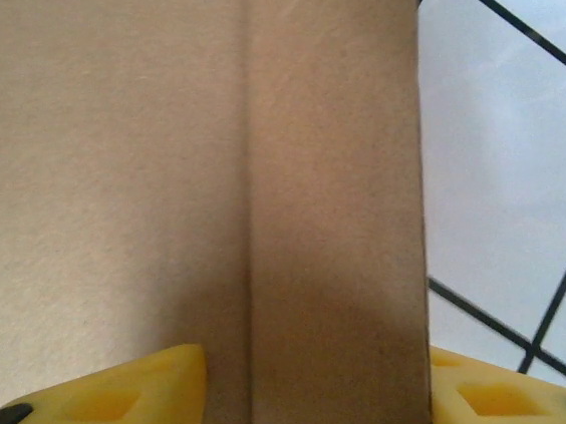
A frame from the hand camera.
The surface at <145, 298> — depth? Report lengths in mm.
roughly 101 mm

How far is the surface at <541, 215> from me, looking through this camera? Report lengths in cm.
roughly 14.2 cm

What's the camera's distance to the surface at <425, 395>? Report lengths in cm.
roughly 6.9 cm

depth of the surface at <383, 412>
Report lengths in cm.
roughly 7.1 cm

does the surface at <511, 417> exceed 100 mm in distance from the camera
no

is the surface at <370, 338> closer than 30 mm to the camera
no

